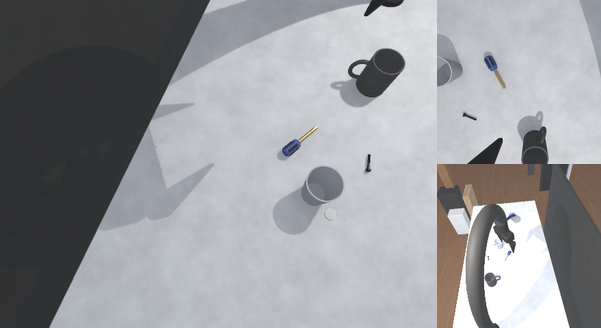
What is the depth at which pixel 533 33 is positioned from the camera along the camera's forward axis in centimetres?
44.5

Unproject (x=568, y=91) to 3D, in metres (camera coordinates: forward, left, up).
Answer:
(0.459, -0.154, -0.031)

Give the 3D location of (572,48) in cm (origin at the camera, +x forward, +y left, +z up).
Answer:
(44.0, -15.9, 10.1)

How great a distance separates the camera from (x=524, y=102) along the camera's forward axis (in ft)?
1.56

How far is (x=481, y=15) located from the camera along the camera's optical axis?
1.481ft

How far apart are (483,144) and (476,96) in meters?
0.15

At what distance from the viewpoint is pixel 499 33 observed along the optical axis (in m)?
0.45

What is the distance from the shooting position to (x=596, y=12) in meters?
0.42

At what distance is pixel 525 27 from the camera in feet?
1.46

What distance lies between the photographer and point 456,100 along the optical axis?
0.49 metres

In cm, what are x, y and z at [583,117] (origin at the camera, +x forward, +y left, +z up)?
(46.6, -20.8, -11.5)

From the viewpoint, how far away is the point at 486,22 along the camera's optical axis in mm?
453

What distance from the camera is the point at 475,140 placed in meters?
0.51

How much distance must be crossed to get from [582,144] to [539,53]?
326 mm
